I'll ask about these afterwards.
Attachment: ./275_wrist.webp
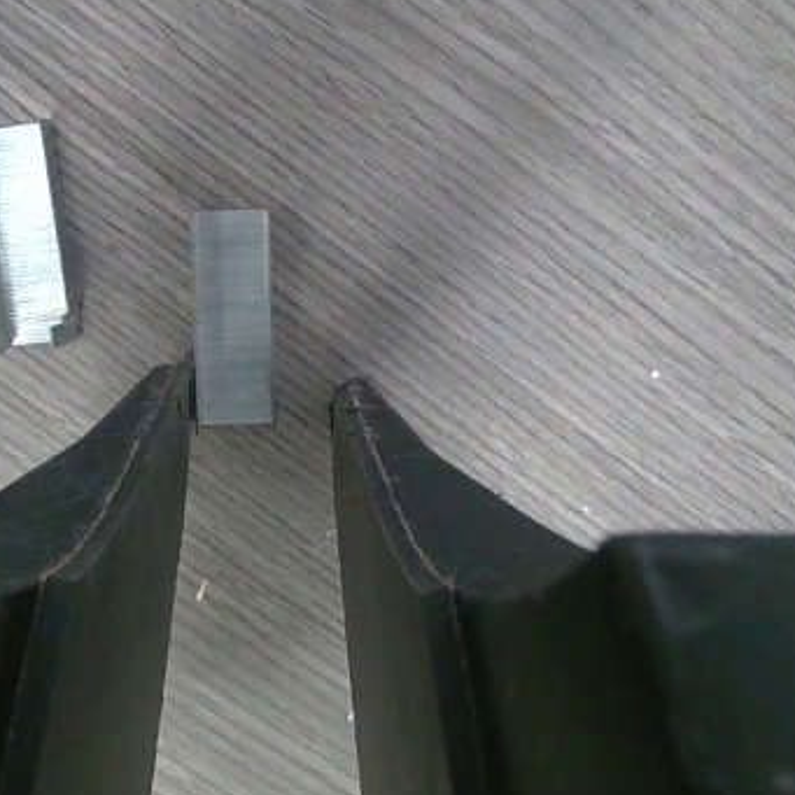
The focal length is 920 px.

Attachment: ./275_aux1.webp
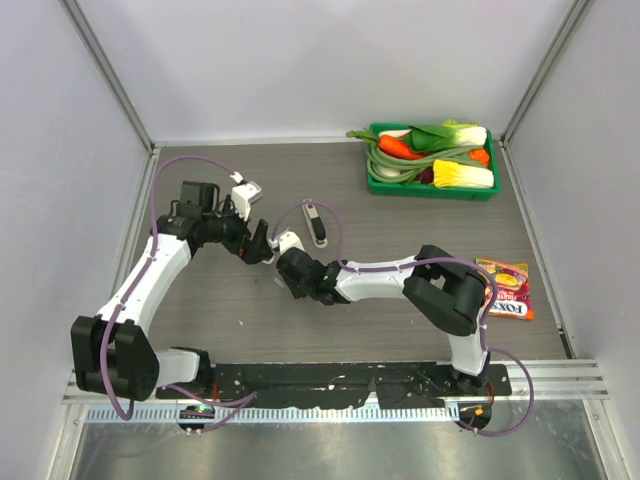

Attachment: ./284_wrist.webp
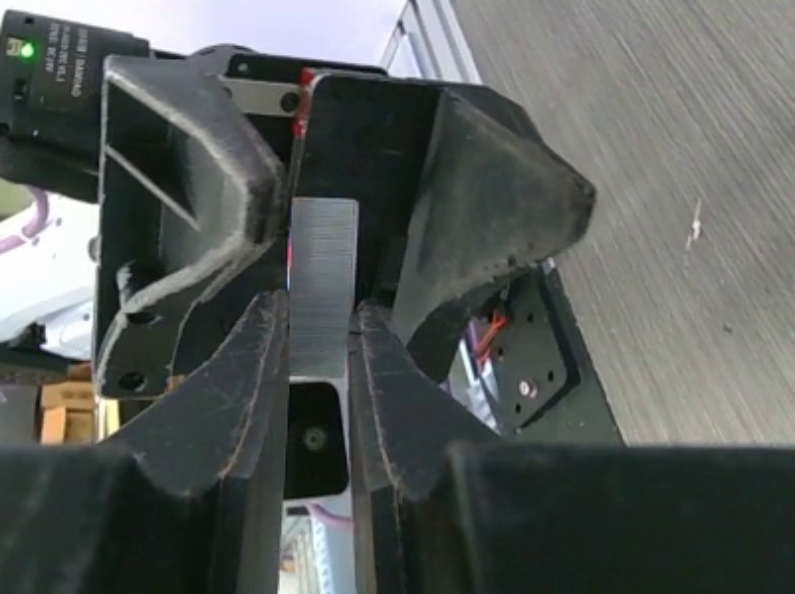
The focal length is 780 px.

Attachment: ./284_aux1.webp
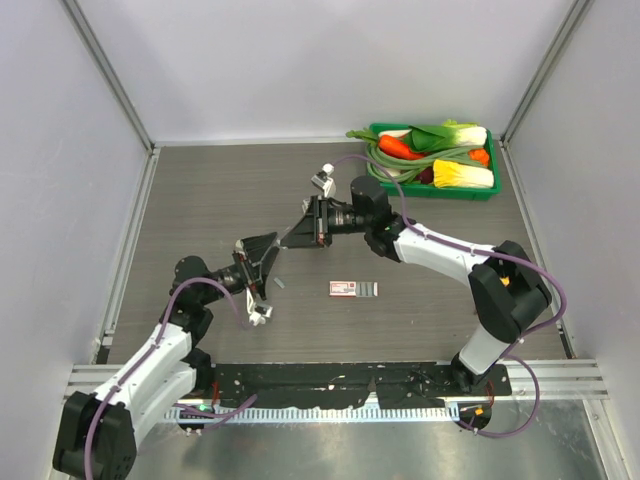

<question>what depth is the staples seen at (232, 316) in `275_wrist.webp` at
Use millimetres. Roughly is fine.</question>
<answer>150</answer>
